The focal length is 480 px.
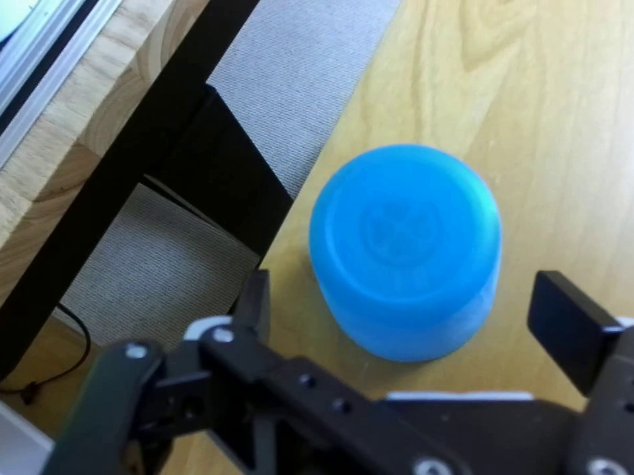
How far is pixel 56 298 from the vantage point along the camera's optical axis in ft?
1.24

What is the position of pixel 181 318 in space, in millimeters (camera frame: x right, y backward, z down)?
(-298, -1061, 180)

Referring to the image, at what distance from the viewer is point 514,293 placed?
21.1cm

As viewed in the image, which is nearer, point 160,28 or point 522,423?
point 522,423

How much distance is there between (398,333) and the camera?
147mm

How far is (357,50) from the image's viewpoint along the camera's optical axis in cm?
114.7

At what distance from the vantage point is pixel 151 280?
43.22 inches

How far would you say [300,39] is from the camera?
3.894 ft

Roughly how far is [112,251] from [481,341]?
1079 millimetres

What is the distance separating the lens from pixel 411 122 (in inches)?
9.44

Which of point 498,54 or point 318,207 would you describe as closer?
point 318,207

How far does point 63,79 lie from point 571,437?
0.35m

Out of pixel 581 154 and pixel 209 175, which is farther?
pixel 209 175

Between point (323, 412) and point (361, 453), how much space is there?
0.49 inches

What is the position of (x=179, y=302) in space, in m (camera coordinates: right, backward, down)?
(-0.307, -1.072, 0.145)

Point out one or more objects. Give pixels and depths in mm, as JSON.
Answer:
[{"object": "upside-down blue cup", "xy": [406, 243], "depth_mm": 141}]

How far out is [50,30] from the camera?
0.30 m

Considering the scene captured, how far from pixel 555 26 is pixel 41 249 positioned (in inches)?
13.45
